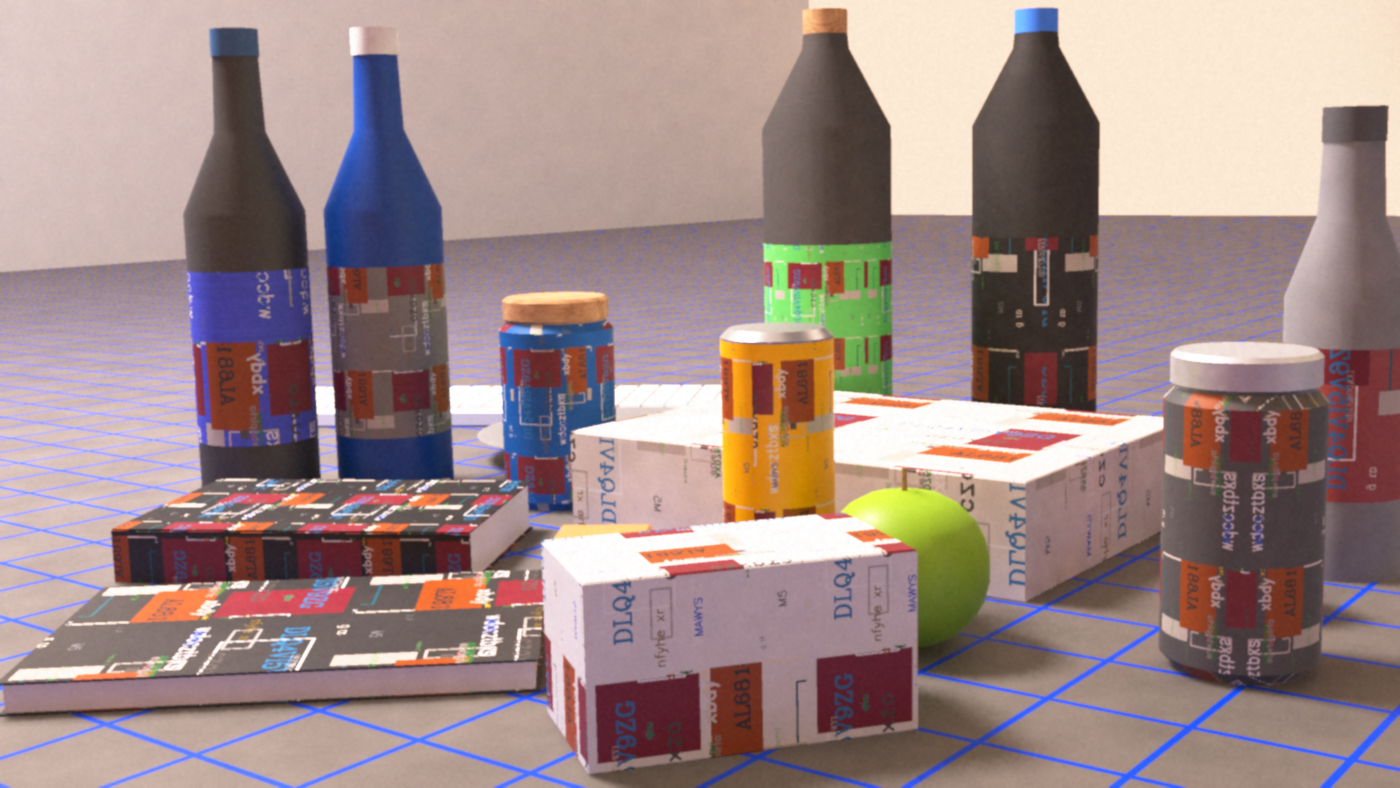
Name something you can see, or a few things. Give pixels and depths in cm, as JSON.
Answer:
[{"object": "jar", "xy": [553, 386], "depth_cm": 96.8}]

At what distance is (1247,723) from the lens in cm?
59.4

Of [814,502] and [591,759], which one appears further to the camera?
[814,502]

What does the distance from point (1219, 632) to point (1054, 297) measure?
49.1cm

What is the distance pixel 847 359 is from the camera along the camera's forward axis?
1.067m

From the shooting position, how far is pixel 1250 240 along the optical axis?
3.749 m

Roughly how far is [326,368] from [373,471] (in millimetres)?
724

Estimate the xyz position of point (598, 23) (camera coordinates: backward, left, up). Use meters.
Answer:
(-5.163, 0.329, 1.200)

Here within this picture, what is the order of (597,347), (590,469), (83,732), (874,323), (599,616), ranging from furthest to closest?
(874,323), (597,347), (590,469), (83,732), (599,616)

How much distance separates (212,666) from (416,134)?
13.372 feet

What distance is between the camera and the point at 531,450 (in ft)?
3.203

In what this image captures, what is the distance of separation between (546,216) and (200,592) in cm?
433.1

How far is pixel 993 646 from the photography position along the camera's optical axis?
69.4 centimetres

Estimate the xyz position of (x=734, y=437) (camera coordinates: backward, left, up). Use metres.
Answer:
(-0.738, -0.016, -0.020)

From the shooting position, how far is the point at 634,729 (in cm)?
56.0

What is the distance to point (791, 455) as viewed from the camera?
2.391 ft

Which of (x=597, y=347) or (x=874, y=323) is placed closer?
(x=597, y=347)

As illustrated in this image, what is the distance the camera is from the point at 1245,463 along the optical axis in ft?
2.027
